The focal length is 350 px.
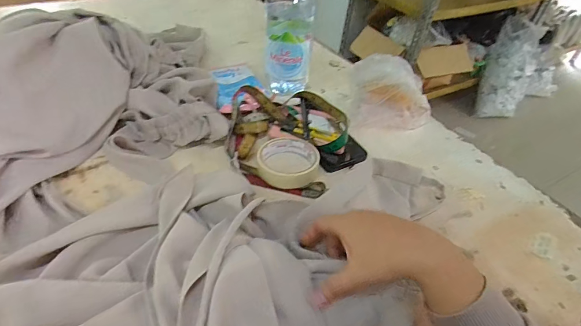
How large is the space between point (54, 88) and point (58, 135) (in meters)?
0.074

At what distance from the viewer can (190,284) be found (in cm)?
30.7

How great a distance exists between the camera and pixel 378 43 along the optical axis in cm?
179.2

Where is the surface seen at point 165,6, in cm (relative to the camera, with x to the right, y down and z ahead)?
(-35.6, -44.6, 99.6)

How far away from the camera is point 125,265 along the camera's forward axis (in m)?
0.342

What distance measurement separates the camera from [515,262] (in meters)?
0.415

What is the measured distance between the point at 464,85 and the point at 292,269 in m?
2.095

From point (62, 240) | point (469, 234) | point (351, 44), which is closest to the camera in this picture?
point (62, 240)

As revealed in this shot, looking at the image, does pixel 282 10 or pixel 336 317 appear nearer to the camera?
pixel 336 317

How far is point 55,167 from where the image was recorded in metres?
0.464

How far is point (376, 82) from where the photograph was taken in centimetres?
56.4

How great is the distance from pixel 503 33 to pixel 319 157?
2138mm

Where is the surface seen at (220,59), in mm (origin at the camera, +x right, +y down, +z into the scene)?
(-163, -240, 811)

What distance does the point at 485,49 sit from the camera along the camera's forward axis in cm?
211.6

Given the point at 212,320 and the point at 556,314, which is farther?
the point at 556,314

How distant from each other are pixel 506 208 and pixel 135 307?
0.470m

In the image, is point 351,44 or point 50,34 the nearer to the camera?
point 50,34

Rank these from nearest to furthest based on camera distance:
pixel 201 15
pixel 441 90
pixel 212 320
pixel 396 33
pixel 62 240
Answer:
pixel 212 320
pixel 62 240
pixel 201 15
pixel 396 33
pixel 441 90

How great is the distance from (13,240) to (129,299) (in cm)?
18.7

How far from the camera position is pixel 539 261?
0.421m

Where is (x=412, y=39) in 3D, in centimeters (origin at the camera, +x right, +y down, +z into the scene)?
(56.3, -57.1, 160.7)

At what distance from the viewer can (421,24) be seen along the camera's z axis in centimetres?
153.9
